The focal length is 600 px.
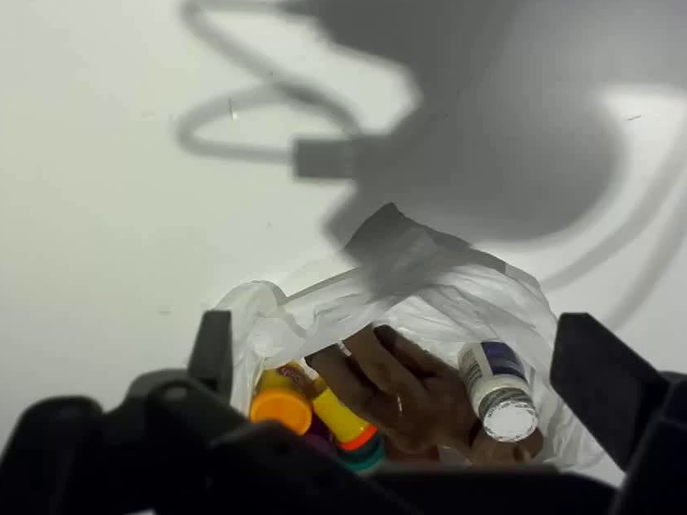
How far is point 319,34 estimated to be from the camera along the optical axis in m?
0.41

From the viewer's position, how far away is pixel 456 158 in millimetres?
452

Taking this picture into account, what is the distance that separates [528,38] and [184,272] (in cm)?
31.1

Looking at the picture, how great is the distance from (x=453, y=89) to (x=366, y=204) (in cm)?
10.4

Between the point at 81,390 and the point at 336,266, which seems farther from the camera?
the point at 81,390

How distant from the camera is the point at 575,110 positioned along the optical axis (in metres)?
0.44

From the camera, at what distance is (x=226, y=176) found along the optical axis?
455mm

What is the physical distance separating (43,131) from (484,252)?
0.35 m

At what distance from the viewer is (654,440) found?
0.326 ft

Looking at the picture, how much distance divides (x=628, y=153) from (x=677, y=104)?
42mm

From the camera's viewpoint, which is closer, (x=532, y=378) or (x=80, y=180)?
(x=80, y=180)

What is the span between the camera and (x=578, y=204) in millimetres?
471

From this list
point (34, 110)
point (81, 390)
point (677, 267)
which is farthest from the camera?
point (81, 390)

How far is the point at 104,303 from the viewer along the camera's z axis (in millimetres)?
509

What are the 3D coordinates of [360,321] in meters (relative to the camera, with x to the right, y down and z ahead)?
(0.012, 0.050, 0.475)

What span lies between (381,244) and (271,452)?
1.312 feet

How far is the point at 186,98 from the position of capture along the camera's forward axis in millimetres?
426

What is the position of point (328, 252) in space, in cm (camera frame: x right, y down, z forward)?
(-1.3, -0.4, 48.8)

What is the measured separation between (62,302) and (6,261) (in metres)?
0.06

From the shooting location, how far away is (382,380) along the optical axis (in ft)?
1.54

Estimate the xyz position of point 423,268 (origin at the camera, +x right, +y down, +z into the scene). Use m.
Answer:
(0.062, 0.009, 0.488)

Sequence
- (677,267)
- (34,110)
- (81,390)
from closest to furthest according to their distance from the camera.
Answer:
(34,110) → (677,267) → (81,390)
